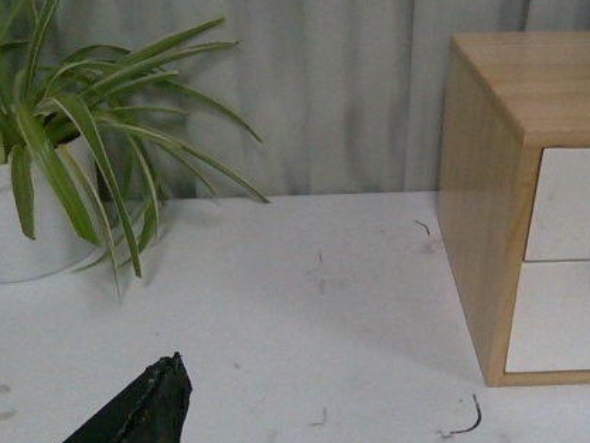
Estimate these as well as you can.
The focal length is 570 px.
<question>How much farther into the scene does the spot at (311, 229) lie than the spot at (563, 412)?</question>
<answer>24.3 cm</answer>
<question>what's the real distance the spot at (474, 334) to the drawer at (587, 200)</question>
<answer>16.3 cm</answer>
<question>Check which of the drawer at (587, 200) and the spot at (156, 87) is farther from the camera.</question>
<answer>The spot at (156, 87)</answer>
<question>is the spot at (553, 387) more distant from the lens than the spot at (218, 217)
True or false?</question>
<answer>False</answer>
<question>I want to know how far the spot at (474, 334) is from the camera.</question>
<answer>44.5 cm</answer>
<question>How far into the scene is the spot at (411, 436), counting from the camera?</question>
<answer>38.2 cm</answer>
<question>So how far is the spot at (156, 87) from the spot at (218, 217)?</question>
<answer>15.8 cm</answer>
